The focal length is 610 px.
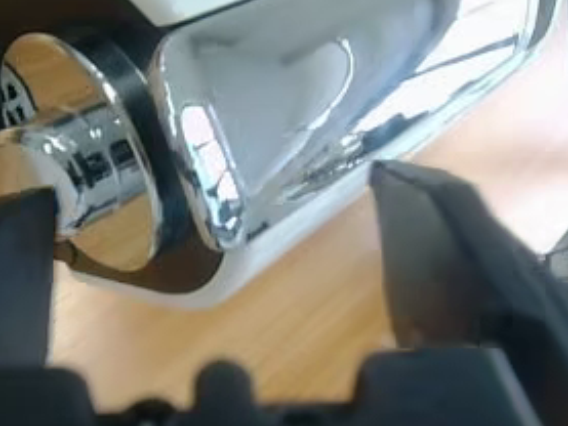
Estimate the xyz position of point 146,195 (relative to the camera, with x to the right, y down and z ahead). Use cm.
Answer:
(-3.3, -0.4, 14.2)

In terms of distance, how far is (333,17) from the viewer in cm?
15.5

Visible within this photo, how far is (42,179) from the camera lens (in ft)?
0.435

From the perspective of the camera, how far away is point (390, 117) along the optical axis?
0.183 m

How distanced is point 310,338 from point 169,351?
0.504 feet

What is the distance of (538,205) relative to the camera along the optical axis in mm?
871

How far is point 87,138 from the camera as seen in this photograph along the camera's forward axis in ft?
0.438

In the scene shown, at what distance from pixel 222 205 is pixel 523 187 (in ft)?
2.498

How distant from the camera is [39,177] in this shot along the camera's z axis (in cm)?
13.2

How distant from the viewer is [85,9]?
0.136 meters

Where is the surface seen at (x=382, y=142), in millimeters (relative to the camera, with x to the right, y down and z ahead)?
(28, -20, 182)

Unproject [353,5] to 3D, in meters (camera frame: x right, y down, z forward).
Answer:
(0.017, -0.053, 0.161)

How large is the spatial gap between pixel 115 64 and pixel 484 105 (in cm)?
64.9

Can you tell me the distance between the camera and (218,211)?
135 mm

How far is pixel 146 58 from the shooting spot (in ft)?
0.419

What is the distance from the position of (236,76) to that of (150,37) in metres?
0.020
